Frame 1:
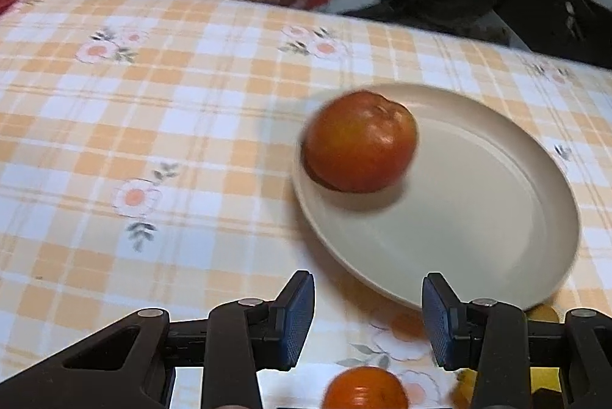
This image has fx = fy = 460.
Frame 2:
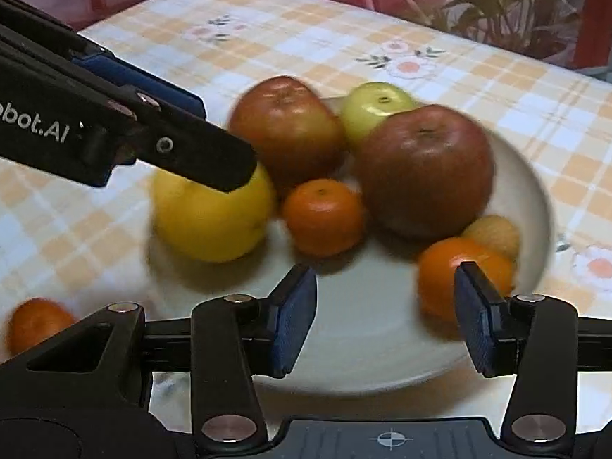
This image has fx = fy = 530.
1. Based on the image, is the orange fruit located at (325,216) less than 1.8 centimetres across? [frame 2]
no
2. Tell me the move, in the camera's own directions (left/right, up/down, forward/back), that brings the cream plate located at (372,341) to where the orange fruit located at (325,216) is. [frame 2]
2.2 centimetres to the left, then 5.1 centimetres up, then 2.3 centimetres forward
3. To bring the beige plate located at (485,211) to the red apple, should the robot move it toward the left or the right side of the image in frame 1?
left
